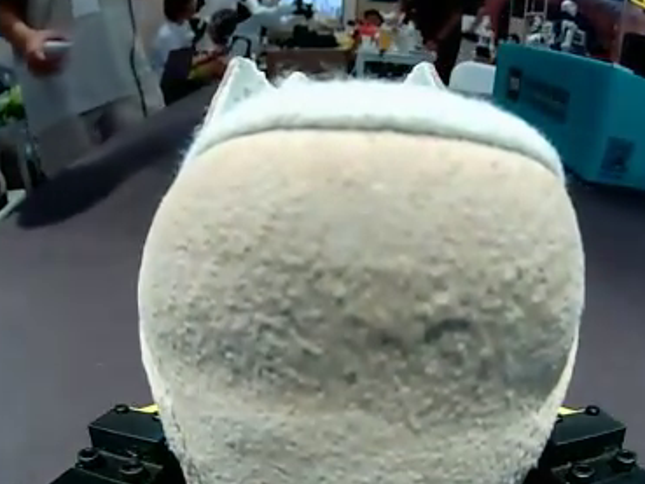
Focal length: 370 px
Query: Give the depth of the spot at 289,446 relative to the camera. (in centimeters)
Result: Around 5.3 cm.
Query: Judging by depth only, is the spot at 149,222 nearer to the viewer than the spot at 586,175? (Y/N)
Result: Y
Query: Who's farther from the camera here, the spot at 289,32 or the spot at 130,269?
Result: The more distant is the spot at 289,32.
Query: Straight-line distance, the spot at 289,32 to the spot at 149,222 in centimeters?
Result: Around 298.5 cm, point to point.
